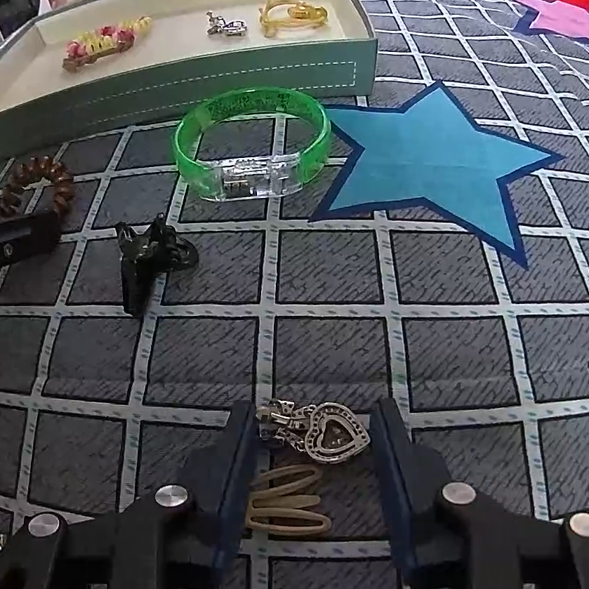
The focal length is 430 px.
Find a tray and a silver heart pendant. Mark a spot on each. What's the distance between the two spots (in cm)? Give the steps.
Tray: at (28, 88), depth ≈ 26.1 cm
Silver heart pendant: at (336, 436), depth ≈ 12.6 cm
Difference in the image plane ≈ 32.0 cm
Depth difference = 26.1 − 12.6 = 13.5 cm
Distance = √(difference in the image plane² + depth difference²) = √(32.0² + 13.5²) = 34.7 cm
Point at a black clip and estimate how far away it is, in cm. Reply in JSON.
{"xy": [149, 253], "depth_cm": 14.7}
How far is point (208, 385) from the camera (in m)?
0.137
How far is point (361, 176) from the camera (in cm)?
18.5
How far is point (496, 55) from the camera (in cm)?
25.4
